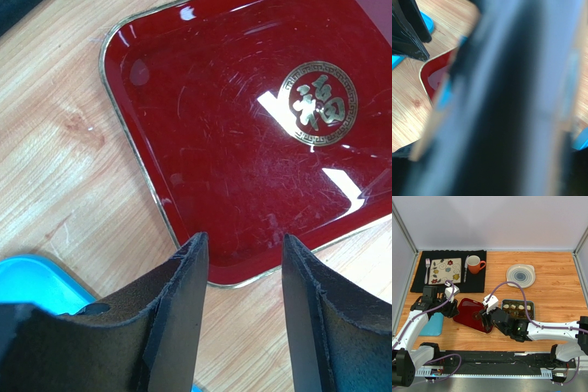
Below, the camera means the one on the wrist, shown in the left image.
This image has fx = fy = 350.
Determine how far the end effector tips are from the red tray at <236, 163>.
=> That's about 9.0 centimeters.
